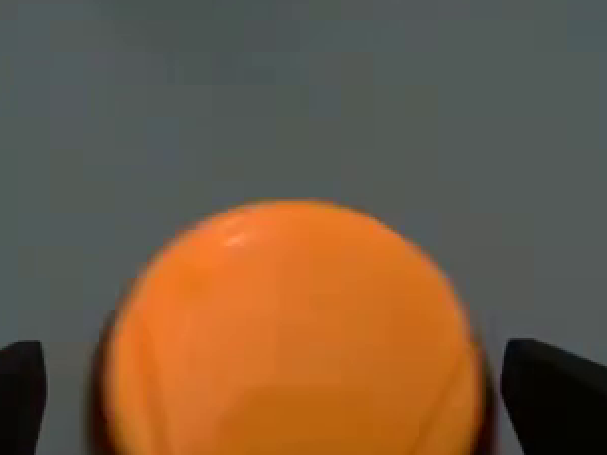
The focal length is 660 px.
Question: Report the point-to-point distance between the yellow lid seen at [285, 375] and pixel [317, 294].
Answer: Measured in 3D, the distance from the yellow lid seen at [285, 375] to pixel [317, 294] is 11 millimeters.

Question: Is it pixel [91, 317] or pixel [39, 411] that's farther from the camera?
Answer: Looking at pixel [91, 317] and pixel [39, 411], the one further back is pixel [91, 317].

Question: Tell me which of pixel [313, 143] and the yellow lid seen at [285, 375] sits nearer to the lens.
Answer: Of the yellow lid seen at [285, 375] and pixel [313, 143], the one nearer the lens is the yellow lid seen at [285, 375].

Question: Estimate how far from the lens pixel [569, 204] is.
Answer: In this image, the depth of pixel [569, 204] is roughly 248 millimeters.

